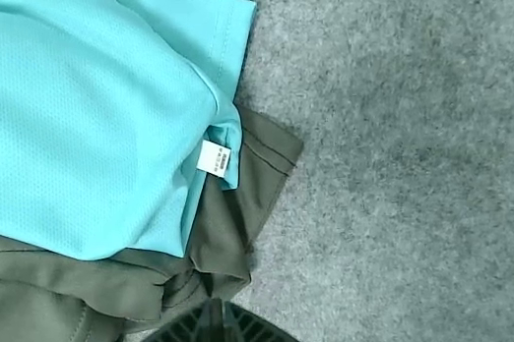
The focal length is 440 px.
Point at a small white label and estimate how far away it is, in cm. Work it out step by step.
Position in the image: (218, 160)
Endpoints: (208, 173), (218, 145)
Apparent size = √((218 - 208)² + (173 - 145)²) = 30 px
True size ≈ 1.3 cm
Distance = focal length × true size / apparent size = 440 × 1.3 / 30 = 19.1 cm
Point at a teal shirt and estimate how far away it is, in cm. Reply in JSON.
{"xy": [64, 129], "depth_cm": 16.9}
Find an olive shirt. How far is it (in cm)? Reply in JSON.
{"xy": [4, 325], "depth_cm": 18.5}
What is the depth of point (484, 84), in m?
0.21
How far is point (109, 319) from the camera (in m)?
0.20
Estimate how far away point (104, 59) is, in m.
0.18
